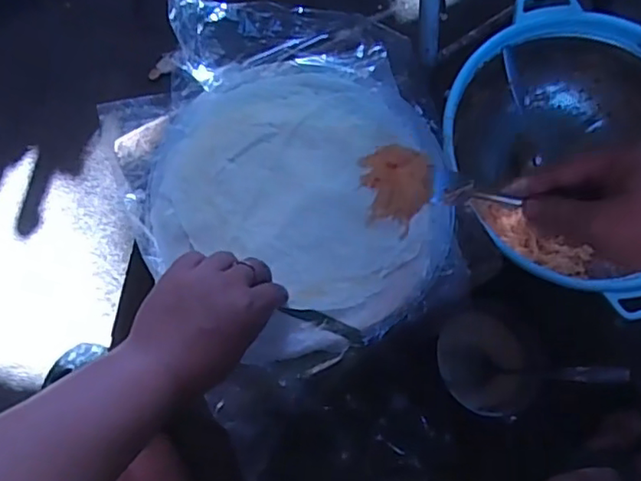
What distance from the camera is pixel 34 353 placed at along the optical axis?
23.01 inches

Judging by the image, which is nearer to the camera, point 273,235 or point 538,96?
point 273,235

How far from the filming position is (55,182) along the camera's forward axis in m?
0.640

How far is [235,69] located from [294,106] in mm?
67

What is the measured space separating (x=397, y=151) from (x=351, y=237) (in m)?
0.142

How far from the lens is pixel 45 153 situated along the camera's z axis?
0.648m

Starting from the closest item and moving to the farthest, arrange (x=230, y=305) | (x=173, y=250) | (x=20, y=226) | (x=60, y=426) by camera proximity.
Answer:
(x=60, y=426), (x=230, y=305), (x=173, y=250), (x=20, y=226)

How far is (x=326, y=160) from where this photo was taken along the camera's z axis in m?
0.502

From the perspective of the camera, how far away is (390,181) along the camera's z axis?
13.69 inches

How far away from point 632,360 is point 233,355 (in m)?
0.424

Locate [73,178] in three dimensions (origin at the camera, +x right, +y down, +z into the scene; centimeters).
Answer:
(-26.4, -6.7, 64.3)

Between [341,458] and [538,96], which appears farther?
[538,96]

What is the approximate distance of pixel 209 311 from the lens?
377mm

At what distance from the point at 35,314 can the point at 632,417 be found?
581mm

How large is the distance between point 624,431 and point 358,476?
26.4 centimetres

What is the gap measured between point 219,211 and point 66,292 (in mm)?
220

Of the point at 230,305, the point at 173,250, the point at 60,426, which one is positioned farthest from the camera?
the point at 173,250

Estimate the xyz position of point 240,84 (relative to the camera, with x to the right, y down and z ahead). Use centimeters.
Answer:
(-6.9, -13.5, 52.5)

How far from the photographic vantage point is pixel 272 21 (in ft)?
1.799

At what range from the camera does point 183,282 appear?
39.3 centimetres

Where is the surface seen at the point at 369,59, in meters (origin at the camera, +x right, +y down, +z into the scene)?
(0.043, -0.159, 0.538)

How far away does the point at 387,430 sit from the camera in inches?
20.68
